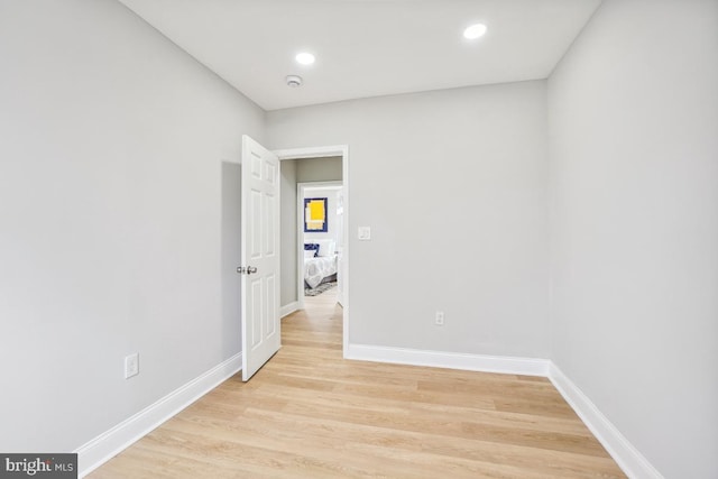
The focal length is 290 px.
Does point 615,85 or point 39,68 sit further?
point 615,85

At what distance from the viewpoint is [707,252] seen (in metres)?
1.07

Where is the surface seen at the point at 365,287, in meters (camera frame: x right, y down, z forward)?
(0.06, 0.48, 2.87)

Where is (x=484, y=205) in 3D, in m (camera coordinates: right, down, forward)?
(1.13, -0.30, 2.62)

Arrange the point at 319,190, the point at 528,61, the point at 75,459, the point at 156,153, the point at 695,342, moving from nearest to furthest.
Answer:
the point at 695,342 → the point at 75,459 → the point at 156,153 → the point at 528,61 → the point at 319,190

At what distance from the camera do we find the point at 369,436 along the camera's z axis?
1762 millimetres

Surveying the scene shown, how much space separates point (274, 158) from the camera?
9.70 ft

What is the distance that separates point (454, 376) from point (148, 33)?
11.1ft

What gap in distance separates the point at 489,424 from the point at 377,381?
894 mm

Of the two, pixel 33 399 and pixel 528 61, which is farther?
pixel 528 61

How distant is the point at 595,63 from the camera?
176 cm

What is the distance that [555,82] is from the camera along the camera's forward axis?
2.32 meters

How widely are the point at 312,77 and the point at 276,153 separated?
0.88 metres

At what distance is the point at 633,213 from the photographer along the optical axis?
57.1 inches

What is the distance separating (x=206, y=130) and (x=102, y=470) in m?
2.22

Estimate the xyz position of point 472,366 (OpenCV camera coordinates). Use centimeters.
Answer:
(104, 115, 264)

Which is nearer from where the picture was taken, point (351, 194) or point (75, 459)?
point (75, 459)

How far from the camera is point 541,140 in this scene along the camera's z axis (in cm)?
251

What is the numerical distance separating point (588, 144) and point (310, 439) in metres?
2.53

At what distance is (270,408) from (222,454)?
458 mm

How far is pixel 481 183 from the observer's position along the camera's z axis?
103 inches

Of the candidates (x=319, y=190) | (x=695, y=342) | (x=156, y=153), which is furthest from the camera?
(x=319, y=190)

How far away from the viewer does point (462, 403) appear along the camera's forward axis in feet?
6.93
